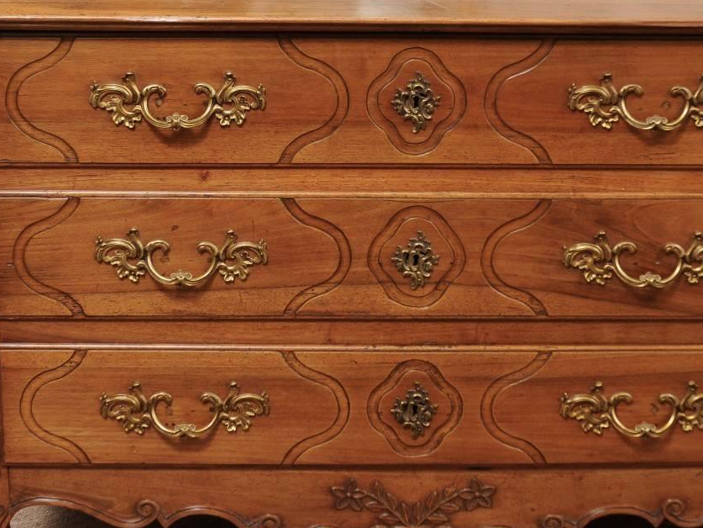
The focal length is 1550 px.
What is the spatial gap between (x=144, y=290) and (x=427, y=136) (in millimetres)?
413

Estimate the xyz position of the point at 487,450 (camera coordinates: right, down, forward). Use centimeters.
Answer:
(18, 25, 205)

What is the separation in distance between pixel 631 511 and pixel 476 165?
0.52 meters

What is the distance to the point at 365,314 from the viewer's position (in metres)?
2.00

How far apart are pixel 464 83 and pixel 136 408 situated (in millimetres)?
601

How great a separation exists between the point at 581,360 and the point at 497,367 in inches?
4.3

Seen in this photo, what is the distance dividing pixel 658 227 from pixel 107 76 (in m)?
0.71

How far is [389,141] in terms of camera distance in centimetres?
194

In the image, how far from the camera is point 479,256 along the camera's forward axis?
1968mm

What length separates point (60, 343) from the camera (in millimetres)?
2025

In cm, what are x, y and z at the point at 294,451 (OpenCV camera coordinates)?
(-8, 25, 206)

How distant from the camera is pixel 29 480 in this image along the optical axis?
6.84ft

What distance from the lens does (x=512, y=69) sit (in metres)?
1.91

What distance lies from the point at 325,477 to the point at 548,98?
1.92 feet

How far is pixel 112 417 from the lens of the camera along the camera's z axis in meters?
2.05

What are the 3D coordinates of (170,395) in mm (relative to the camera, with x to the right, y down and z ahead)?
(-235, 171, 2037)

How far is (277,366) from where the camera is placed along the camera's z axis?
2.02 meters

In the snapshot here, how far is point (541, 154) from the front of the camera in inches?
76.3
